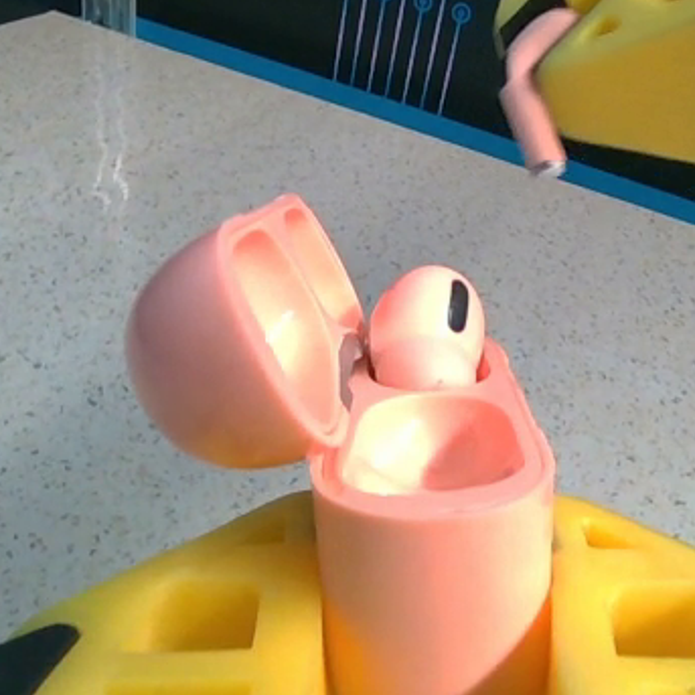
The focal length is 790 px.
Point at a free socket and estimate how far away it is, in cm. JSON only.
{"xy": [424, 450], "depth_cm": 7.5}
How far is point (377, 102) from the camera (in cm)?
74.5
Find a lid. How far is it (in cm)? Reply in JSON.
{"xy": [229, 341], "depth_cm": 5.8}
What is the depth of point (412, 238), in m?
0.528
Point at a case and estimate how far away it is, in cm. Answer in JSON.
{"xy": [428, 584], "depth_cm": 6.0}
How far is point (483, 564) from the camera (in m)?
0.060
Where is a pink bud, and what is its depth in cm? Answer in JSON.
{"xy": [533, 106], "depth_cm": 13.4}
